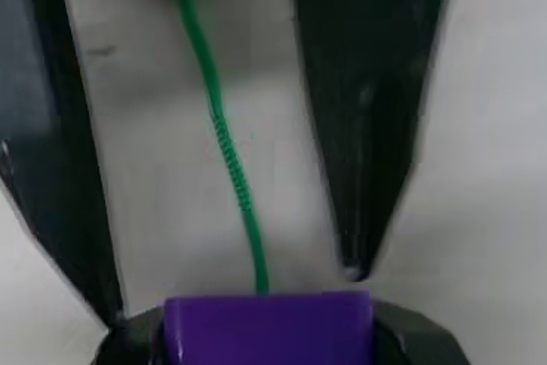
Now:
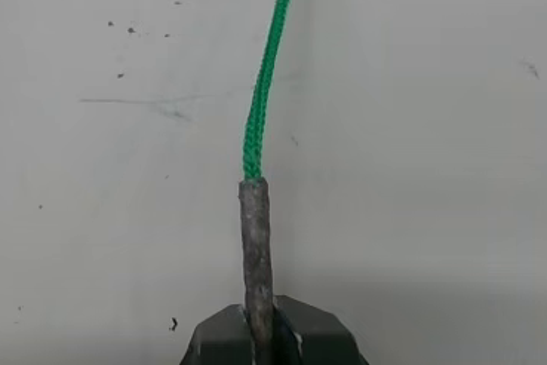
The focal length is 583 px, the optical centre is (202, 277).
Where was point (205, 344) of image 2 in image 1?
on the gripper
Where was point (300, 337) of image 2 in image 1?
on the gripper
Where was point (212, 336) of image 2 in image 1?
on the gripper
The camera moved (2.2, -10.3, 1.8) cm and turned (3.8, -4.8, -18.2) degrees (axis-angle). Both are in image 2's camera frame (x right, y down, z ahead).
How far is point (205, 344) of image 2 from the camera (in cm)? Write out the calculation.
Same point in image 1: it moves with the camera, so can't triangulate
Estimated depth ≈ 7.7 cm
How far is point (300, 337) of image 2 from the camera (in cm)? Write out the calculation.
Same point in image 1: it moves with the camera, so can't triangulate
Estimated depth ≈ 7.7 cm
